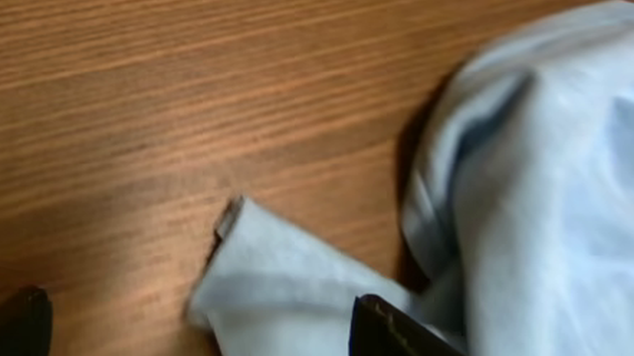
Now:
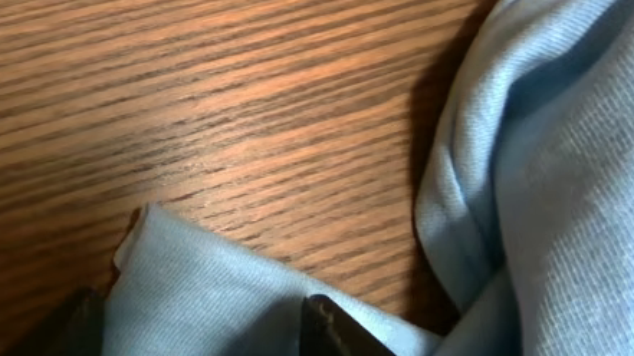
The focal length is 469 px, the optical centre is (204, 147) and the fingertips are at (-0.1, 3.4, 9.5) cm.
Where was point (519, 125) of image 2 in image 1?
[462, 160]
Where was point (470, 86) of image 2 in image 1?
[433, 136]
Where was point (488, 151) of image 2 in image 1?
[446, 177]
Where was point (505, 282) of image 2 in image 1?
[459, 267]
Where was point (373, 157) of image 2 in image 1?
[372, 179]
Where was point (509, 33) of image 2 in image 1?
[455, 102]
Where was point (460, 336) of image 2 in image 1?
[430, 296]
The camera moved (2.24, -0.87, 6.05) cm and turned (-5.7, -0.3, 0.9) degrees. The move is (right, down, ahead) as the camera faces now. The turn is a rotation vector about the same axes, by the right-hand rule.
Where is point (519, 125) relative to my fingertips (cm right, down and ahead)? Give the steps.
Match in image 1: (462, 160)
Lens distortion: small
Corrected for the turn = (462, 160) rotated by (5.7, 0.3, -0.9) degrees = (466, 109)
Parallax in x = 466 - 519 = -53 px
Pixels from centre = 466 - 204 = 262 px
Depth = (focal length * move right - pixels from centre * move ahead) / parallax = (469 * 2.24 - 262 * 6.05) / (-53) = (1050.56 - 1585.1) / (-53) = -534.54 / (-53) = 10.1 cm
Right of the camera = (x - centre x) * depth / focal length = (519 - 204) * 10.1 / 469 = 6.8 cm
Down from the camera = (y - centre y) * depth / focal length = (125 - 147) * 10.1 / 469 = -0.5 cm
Offset = (right, down, depth) - fingertips = (6.8, -0.5, 10.1) - (-0.1, 3.4, 9.5) = (6.9, -3.9, 0.6) cm
Between the fingers? no
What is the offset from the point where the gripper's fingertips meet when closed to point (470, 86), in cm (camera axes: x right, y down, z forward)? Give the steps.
Match in image 1: (433, 136)
Lens distortion: small
Corrected for the turn = (433, 136) rotated by (5.7, 0.3, -0.9) degrees = (437, 85)
Parallax in x = 437 - 470 = -33 px
Pixels from centre = 437 - 204 = 233 px
Depth = (focal length * move right - pixels from centre * move ahead) / parallax = (469 * 2.24 - 233 * 6.05) / (-33) = (1050.56 - 1409.65) / (-33) = -359.09 / (-33) = 10.9 cm
Right of the camera = (x - centre x) * depth / focal length = (470 - 204) * 10.9 / 469 = 6.2 cm
Down from the camera = (y - centre y) * depth / focal length = (86 - 147) * 10.9 / 469 = -1.4 cm
Offset = (right, down, depth) - fingertips = (6.2, -1.4, 10.9) - (-0.1, 3.4, 9.5) = (6.3, -4.8, 1.4) cm
Between the fingers? no
